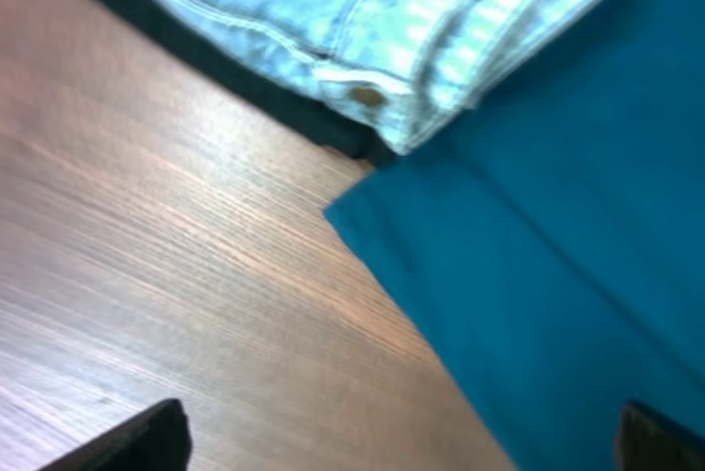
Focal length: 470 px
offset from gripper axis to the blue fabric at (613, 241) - 5.0 inches right, then 1.8 inches down
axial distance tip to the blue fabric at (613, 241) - 7.4 inches
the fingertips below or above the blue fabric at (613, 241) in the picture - below
